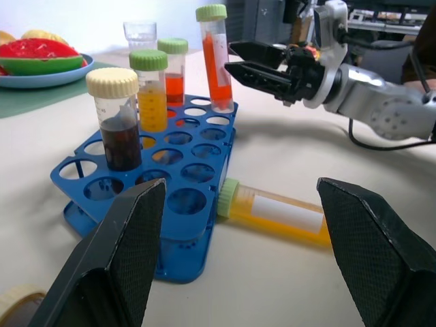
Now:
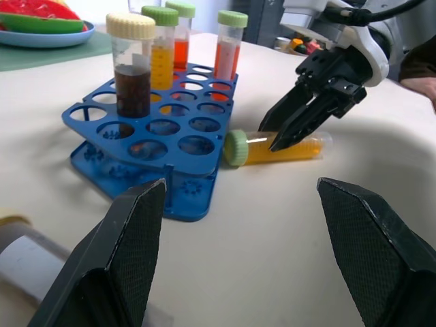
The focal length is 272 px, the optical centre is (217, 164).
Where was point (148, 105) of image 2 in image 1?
[138, 155]
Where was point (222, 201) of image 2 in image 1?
[219, 255]
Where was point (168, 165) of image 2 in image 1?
hidden
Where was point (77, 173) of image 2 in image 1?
[71, 230]
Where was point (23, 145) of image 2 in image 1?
[18, 201]
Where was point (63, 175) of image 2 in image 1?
[57, 233]
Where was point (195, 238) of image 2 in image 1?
[190, 303]
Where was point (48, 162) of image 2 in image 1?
[42, 219]
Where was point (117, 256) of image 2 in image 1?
on the gripper
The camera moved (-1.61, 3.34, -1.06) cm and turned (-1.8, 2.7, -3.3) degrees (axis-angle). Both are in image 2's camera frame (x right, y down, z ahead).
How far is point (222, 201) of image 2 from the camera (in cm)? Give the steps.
In image 1: (219, 255)
Lens distortion: small
Without the rotation = (219, 255) rotated by (1.8, -2.7, 3.3) degrees = (201, 245)
Parallax in y = 245 − 201 = 44 px
Pixels from centre = 245 − 164 = 81 px
Depth = (focal length × move down − pixels from centre × move ahead) / parallax = (272 × 3.34 − 81 × (-1.06)) / 44 = (908.48 − (-85.86)) / 44 = 994.34 / 44 = 22.6 cm
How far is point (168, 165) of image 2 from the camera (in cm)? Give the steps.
In image 1: hidden, so can't triangulate
Estimated depth ≈ 18.5 cm
